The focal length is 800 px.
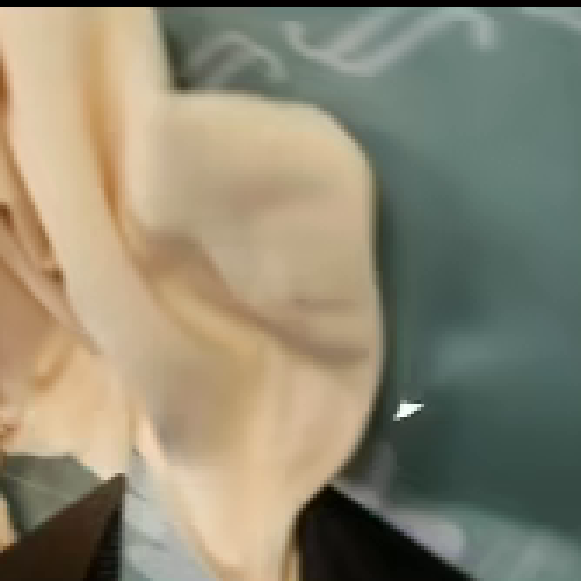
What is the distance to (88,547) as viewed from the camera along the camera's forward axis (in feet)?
0.475

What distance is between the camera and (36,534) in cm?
14.7

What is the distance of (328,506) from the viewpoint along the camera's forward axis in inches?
6.64

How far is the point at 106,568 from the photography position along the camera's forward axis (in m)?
0.160

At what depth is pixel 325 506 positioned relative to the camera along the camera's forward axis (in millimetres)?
169

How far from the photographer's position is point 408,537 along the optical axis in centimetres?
16.0
